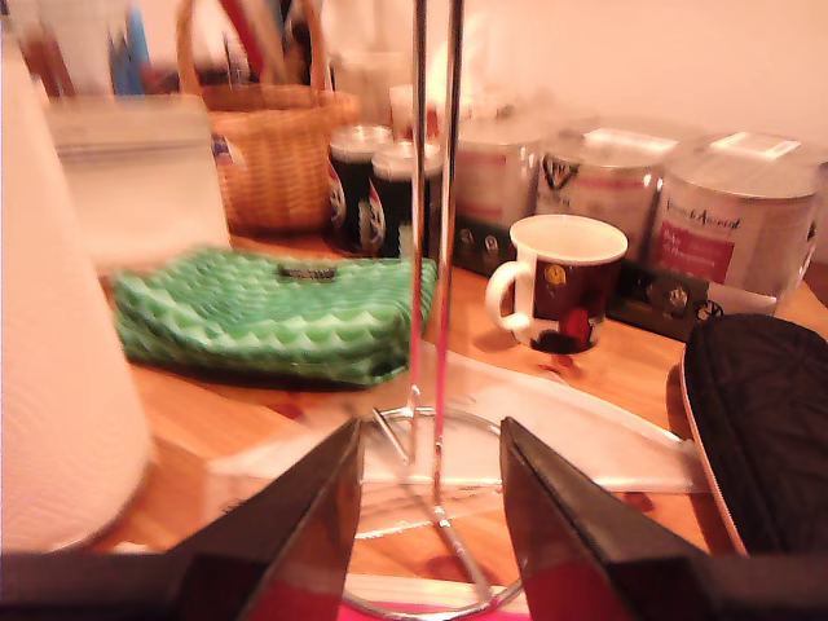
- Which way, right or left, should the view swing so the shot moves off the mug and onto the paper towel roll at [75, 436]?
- left
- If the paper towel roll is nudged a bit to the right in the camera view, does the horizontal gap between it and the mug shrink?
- yes
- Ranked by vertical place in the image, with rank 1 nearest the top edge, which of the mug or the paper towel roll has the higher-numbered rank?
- the paper towel roll
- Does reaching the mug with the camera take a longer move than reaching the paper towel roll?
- yes
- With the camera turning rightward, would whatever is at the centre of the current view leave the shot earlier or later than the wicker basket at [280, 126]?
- later
